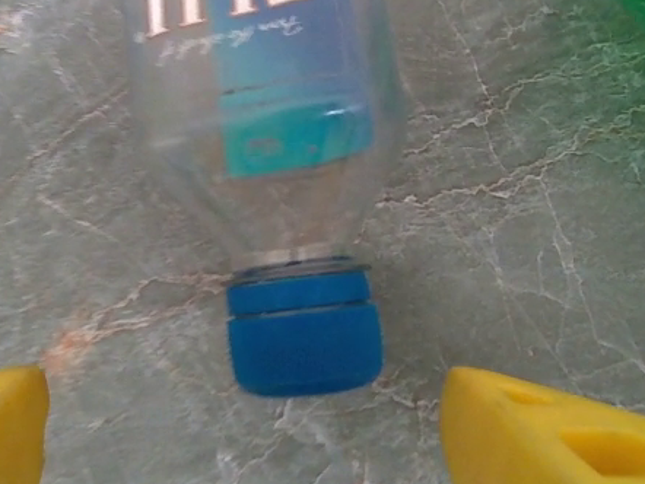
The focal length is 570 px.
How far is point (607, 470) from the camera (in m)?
0.07
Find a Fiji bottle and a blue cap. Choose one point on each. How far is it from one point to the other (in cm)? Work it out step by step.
Fiji bottle: pixel (264, 86), depth ≈ 10.3 cm
Blue cap: pixel (304, 334), depth ≈ 10.5 cm
Gap in the image plane ≈ 4.6 cm
Depth gap = 10.5 - 10.3 = 0.2 cm
Total distance = √(gap in the image plane² + depth gap²) = √(4.6² + 0.2²) = 4.6 cm
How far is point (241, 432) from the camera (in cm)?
14.3
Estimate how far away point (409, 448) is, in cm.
13.5
